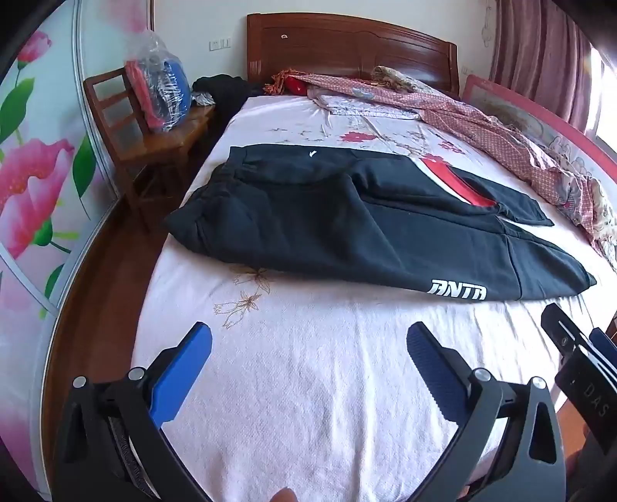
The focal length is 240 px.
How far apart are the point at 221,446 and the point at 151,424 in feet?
0.539

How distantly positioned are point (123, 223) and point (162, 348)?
1338mm

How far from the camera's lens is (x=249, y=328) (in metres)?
0.233

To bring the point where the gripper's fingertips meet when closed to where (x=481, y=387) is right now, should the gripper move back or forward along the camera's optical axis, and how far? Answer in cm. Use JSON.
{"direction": "back", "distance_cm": 7.5}

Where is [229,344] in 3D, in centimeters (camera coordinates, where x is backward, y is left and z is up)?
(-21.9, 7.9, -8.5)

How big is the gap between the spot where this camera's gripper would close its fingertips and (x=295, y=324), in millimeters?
112

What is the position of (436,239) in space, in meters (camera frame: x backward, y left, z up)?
(-0.316, -0.189, 0.030)

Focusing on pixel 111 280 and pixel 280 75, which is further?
pixel 280 75

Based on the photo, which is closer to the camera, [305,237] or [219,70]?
[305,237]

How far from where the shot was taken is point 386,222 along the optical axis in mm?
333

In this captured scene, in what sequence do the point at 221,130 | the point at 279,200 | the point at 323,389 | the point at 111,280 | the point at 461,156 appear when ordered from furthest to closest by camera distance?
the point at 221,130, the point at 111,280, the point at 461,156, the point at 279,200, the point at 323,389

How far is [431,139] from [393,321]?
29.51 inches

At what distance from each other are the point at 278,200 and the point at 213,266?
0.438 ft

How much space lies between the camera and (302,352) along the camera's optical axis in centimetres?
21.8

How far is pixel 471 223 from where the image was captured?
0.345 meters

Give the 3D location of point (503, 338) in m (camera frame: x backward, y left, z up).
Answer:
(-0.219, -0.253, -0.101)

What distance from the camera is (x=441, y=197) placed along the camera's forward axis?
1.202 ft

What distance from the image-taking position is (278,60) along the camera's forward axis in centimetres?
124.5

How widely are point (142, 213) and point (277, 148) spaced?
0.902 metres

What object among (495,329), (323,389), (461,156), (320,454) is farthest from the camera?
(461,156)

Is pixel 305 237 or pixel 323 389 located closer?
pixel 323 389

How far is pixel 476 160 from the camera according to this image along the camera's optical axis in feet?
1.995

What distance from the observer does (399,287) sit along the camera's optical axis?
25.1cm

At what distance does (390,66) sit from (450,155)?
141.1 centimetres

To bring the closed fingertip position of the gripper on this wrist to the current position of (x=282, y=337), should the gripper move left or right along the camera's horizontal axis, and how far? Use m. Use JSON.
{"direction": "left", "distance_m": 0.025}

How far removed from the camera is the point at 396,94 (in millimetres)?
940

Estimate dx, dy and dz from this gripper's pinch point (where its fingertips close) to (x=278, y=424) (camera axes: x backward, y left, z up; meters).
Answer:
(-0.040, 0.026, -0.109)
